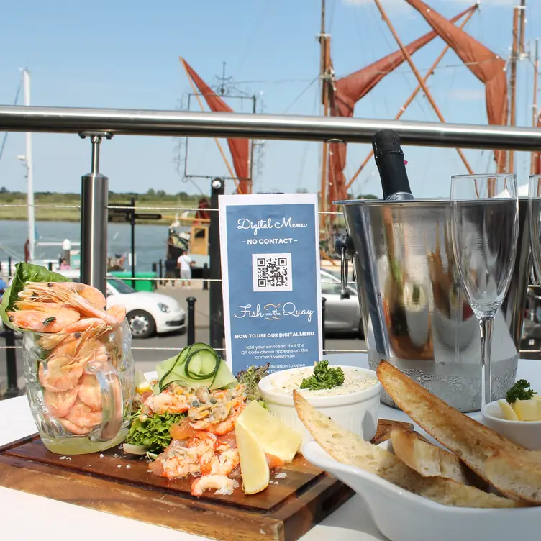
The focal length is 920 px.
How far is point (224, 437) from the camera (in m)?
0.743
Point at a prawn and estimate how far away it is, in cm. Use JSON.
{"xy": [66, 298], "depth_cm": 74.6}
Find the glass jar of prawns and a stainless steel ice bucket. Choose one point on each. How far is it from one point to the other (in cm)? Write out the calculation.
Glass jar of prawns: at (77, 373), depth ≈ 72.9 cm
Stainless steel ice bucket: at (429, 298), depth ≈ 82.6 cm
Gap in the image plane ≈ 30.1 cm
Depth gap = 82.6 − 72.9 = 9.7 cm
Straight-line distance = √(gap in the image plane² + depth gap²) = √(30.1² + 9.7²) = 31.6 cm
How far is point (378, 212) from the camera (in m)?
0.825
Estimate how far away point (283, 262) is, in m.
1.010
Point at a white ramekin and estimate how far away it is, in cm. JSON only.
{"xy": [332, 406], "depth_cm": 73.4}
